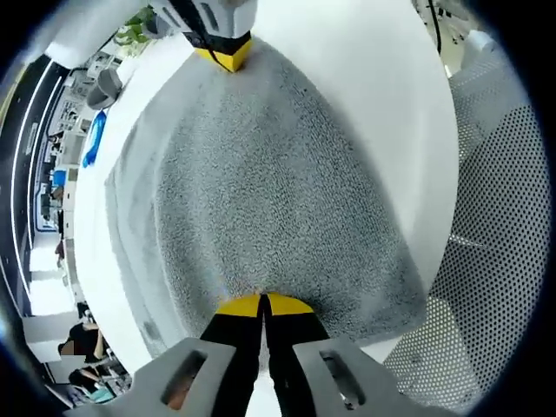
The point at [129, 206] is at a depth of 19.0 centimetres.
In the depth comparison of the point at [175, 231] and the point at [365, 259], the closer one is the point at [365, 259].
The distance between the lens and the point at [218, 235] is 12.4 centimetres.
